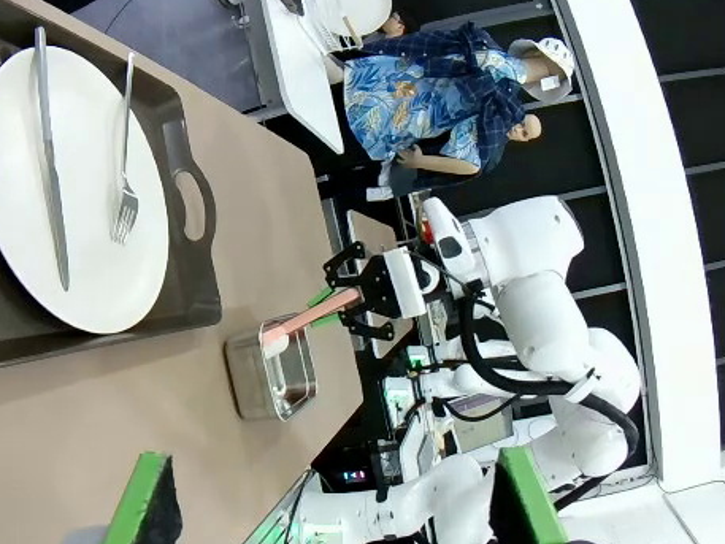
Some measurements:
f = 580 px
At what distance from the camera does the point at column 594, row 67 appear? Answer in m. Digits only.
4.24
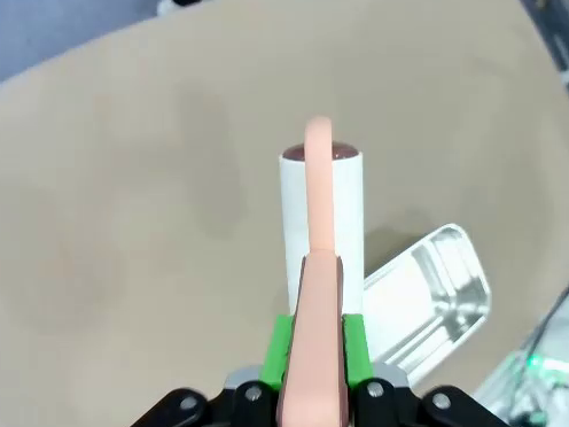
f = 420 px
At what distance from the camera does the table at column 118, row 210 appear? Answer in m. Digits only.
0.38
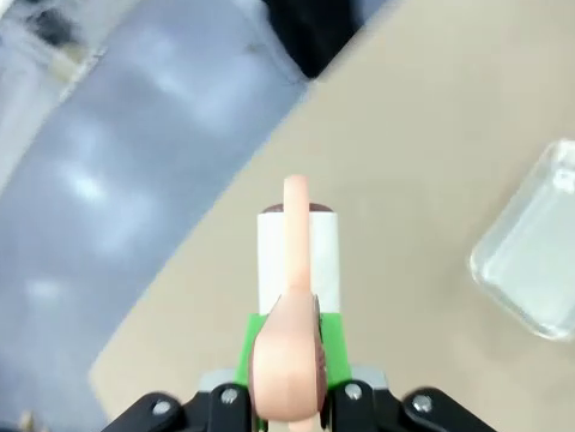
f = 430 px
At what distance from the camera does the table at column 482, row 123 appear? Answer in m. Digits only.
0.49
